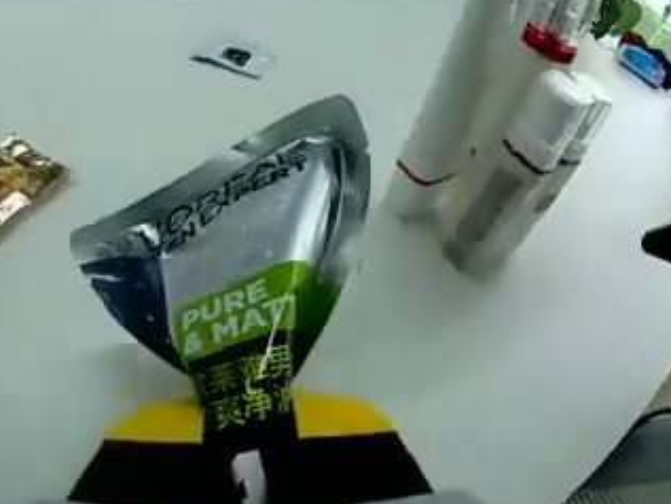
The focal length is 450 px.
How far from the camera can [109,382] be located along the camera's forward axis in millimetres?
163

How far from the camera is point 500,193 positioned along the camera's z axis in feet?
0.73

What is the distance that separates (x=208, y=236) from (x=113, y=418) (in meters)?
0.10

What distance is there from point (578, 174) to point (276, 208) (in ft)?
1.29

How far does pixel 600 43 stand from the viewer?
3.267 feet

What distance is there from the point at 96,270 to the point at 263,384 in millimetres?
68

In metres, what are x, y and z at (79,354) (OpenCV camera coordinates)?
(-0.106, 0.048, 0.165)

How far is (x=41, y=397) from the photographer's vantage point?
14.8 centimetres

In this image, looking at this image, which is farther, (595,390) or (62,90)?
(62,90)

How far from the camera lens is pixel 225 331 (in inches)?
4.03

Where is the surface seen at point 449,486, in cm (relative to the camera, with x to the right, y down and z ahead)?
(5.6, 10.7, 18.1)

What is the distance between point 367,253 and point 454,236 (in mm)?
54

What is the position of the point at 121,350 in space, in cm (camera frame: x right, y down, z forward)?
(-9.0, 4.5, 17.4)

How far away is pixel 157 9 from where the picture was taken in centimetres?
38.0

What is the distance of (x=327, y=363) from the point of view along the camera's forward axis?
20.3 cm

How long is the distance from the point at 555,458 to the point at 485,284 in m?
0.12

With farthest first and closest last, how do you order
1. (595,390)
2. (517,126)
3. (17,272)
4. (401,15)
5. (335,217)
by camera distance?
(401,15)
(595,390)
(517,126)
(17,272)
(335,217)

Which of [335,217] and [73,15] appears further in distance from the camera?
[73,15]

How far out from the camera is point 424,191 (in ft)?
0.85

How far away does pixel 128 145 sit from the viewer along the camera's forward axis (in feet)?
0.82

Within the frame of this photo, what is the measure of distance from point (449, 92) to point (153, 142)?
0.591 ft

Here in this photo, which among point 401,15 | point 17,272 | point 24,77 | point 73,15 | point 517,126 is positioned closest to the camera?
point 17,272

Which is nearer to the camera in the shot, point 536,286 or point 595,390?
point 595,390
